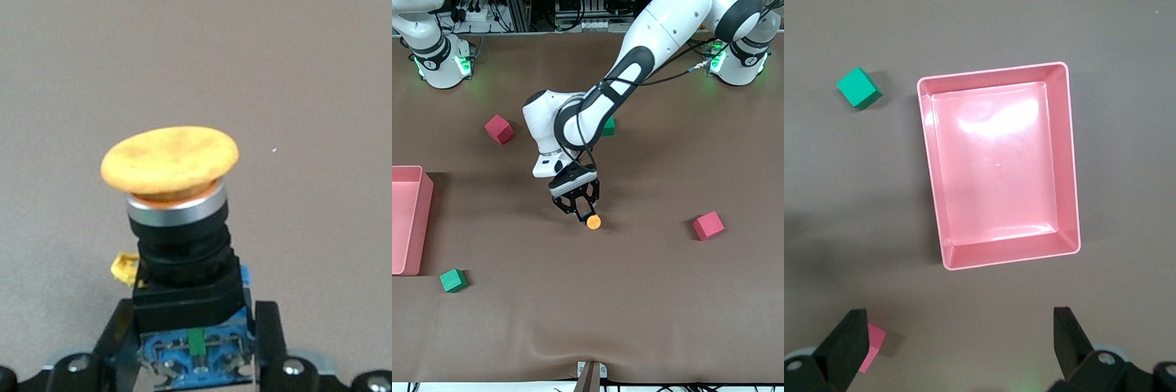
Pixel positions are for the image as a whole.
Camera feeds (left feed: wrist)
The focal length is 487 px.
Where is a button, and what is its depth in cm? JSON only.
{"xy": [170, 163], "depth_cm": 12.6}
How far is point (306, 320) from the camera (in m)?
0.229
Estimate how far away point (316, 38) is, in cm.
34.4
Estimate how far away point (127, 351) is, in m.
0.136
